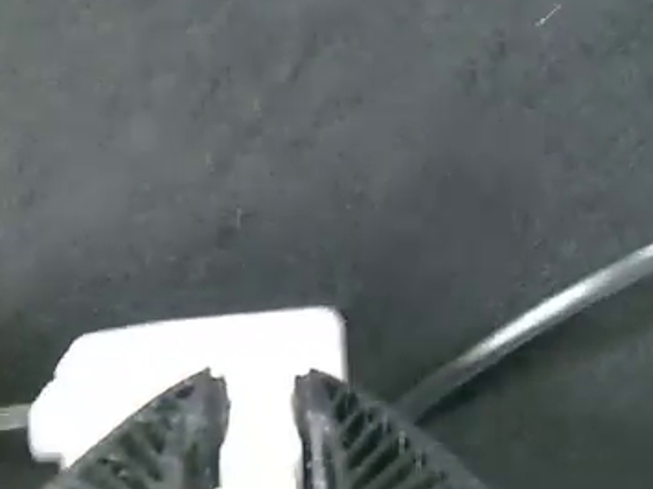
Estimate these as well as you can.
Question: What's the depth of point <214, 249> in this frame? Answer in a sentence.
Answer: Measured from the camera, point <214, 249> is 6.5 inches away.

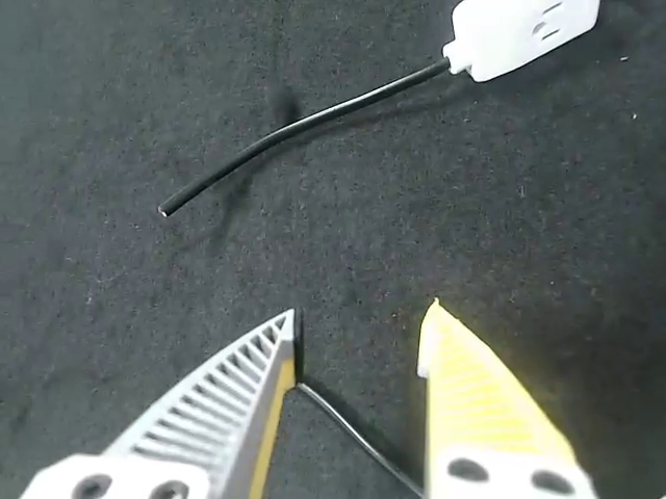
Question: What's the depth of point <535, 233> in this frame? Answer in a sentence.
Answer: Measured from the camera, point <535, 233> is 6.3 inches away.

